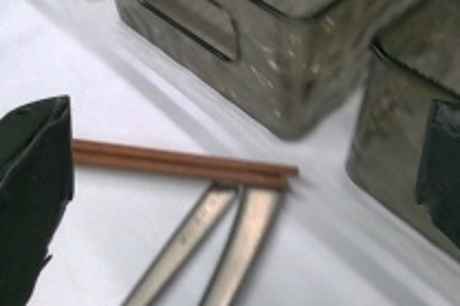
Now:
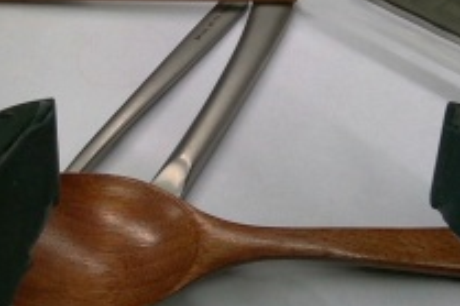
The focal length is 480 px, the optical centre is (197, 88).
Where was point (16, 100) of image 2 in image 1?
hidden
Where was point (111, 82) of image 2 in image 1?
[97, 288]
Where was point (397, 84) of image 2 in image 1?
out of view
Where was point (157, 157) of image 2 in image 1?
out of view
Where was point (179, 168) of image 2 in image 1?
out of view
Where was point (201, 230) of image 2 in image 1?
out of view
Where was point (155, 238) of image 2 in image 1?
out of view
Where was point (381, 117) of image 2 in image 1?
out of view
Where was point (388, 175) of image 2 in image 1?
out of view
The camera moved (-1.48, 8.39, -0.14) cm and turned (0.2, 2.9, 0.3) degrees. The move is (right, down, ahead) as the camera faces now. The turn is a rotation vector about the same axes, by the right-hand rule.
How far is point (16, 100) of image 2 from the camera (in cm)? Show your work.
In image 1: hidden, so can't triangulate
Depth: about 18.9 cm
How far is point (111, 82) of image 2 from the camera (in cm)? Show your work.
In image 1: (97, 288)
Lens distortion: small
Corrected for the turn = (97, 288) rotated by (-0.2, -2.9, -0.3) degrees = (72, 293)
Parallax in y = 293 - 82 = 211 px
Pixels from centre = 293 - 88 = 205 px
Depth = (focal length * move down - pixels from centre * move ahead) / parallax = (480 * 8.39 - 205 * (-0.14)) / 211 = (4027.2 - (-28.7)) / 211 = 4055.9 / 211 = 19.2 cm
